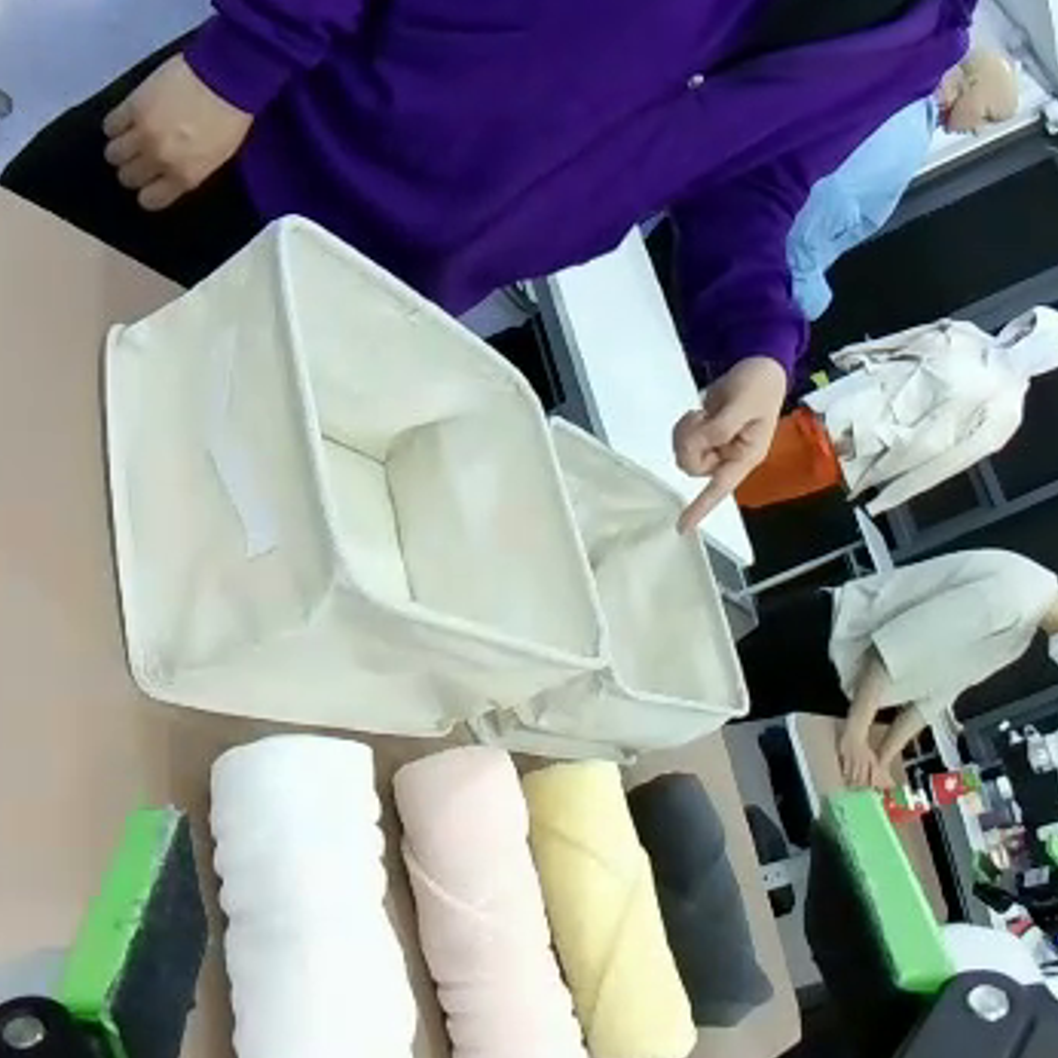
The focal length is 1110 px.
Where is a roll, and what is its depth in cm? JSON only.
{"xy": [463, 808], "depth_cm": 61.8}
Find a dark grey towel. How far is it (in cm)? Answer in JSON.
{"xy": [680, 827], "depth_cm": 89.0}
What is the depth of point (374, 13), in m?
0.648
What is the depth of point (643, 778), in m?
1.001
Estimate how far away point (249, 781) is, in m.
0.485
